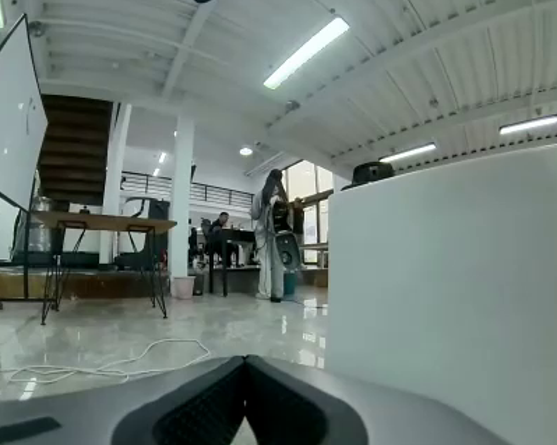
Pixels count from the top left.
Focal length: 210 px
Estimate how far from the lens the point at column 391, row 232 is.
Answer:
0.33m.
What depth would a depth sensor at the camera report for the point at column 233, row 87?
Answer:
2.88m.
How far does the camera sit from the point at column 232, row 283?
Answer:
2.90m.
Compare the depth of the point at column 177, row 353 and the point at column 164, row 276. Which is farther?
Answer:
The point at column 164, row 276.
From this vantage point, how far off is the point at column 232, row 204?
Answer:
7.14m.
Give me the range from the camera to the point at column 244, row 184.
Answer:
7.34m.
